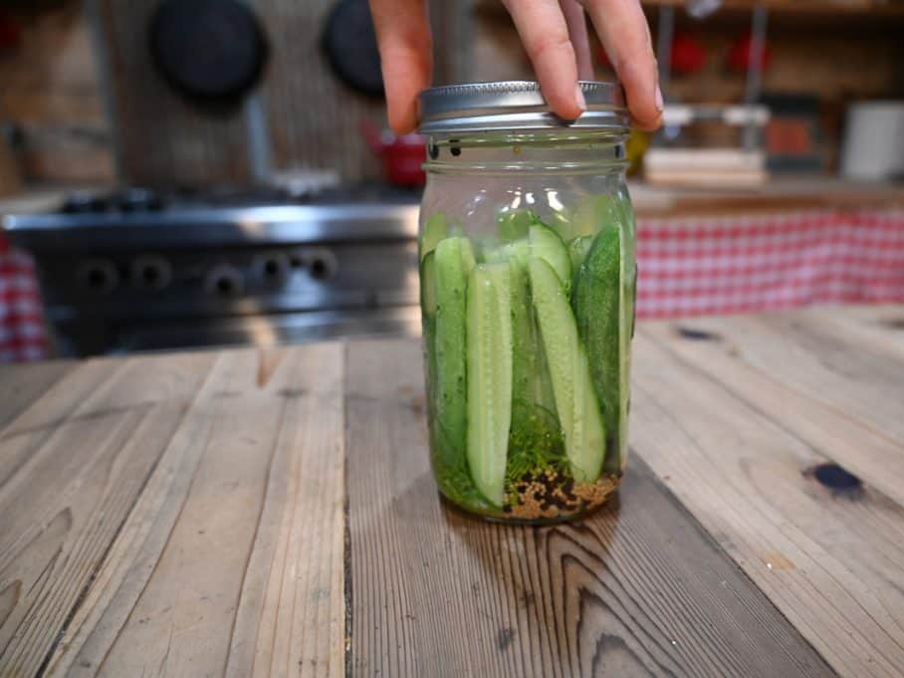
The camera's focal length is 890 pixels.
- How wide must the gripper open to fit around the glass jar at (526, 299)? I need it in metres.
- 0.089 metres
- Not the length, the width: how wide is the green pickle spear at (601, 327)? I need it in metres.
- 0.022 metres
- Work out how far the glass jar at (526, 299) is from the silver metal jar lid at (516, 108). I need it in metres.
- 0.077 metres
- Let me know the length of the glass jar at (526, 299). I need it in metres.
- 0.186 metres
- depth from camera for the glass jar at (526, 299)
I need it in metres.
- 0.367 metres
